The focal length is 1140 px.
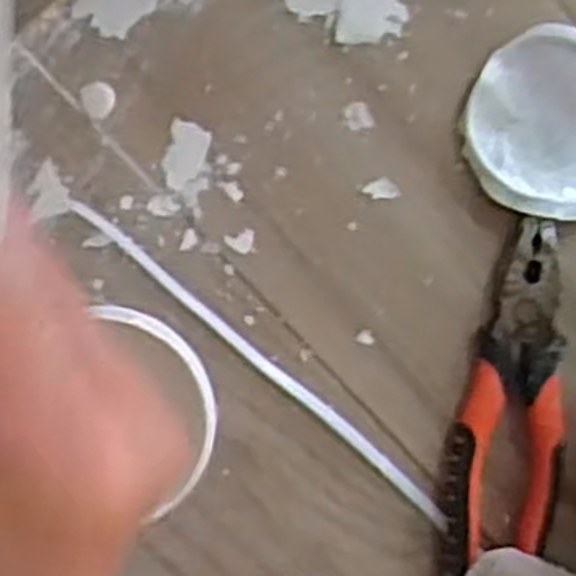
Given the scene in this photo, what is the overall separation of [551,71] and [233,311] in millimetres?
185

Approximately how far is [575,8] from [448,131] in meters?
0.084

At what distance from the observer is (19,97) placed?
20.64 inches

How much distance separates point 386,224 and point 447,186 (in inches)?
1.33

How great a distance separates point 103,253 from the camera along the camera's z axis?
529 mm

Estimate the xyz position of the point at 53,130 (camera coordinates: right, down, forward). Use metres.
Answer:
(-0.107, -0.072, 0.525)

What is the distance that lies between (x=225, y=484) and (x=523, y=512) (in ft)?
0.473

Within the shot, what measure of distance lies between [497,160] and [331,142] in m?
0.078

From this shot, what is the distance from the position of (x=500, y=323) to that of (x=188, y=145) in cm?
16.9

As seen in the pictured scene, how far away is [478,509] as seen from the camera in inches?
21.11

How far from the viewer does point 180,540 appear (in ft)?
1.767

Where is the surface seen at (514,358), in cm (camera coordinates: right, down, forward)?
(10.7, 3.3, 53.7)

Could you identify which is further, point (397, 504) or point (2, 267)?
point (397, 504)

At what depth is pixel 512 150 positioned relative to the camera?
1.786ft

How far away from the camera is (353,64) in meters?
0.542

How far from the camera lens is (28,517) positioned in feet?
0.672

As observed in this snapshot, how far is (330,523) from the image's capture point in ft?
1.801

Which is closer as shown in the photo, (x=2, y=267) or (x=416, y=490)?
(x=2, y=267)

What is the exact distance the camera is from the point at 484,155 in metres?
0.541

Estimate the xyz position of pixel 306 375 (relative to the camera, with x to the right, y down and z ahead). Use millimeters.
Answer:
(9, 42, 544)
